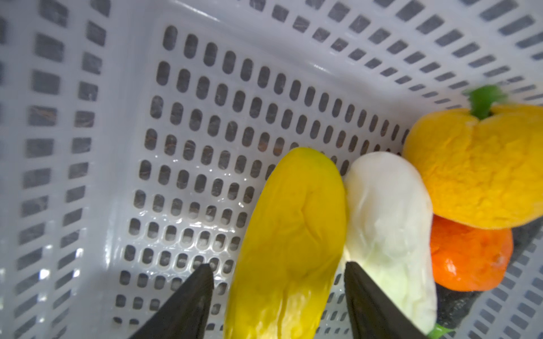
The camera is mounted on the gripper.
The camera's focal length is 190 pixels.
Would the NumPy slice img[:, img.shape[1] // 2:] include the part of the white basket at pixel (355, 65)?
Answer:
Yes
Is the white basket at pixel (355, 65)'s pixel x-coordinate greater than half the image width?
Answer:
Yes
